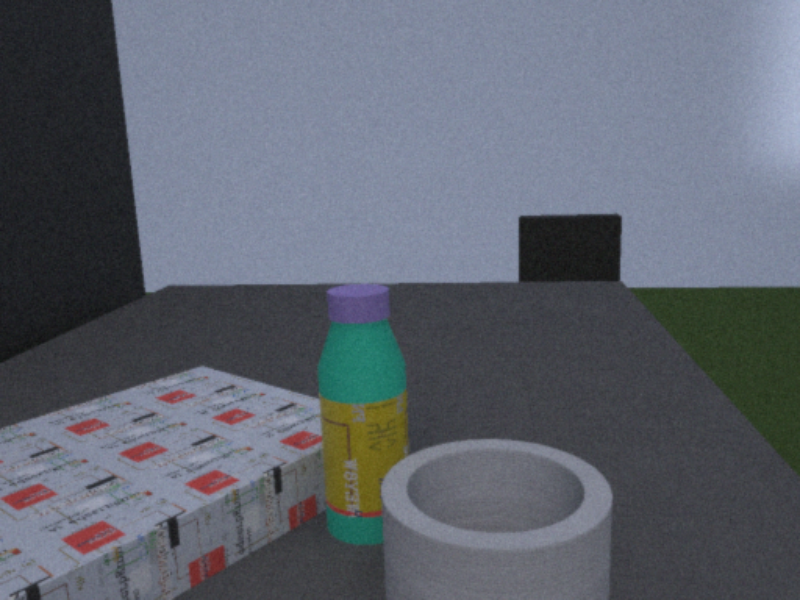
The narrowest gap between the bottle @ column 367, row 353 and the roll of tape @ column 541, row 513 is 1 cm.
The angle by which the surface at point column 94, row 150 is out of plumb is 0°.
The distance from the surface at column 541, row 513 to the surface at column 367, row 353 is 11 cm.
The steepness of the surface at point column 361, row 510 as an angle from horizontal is 89°.
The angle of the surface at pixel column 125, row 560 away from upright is 0°.
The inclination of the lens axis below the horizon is 13°.
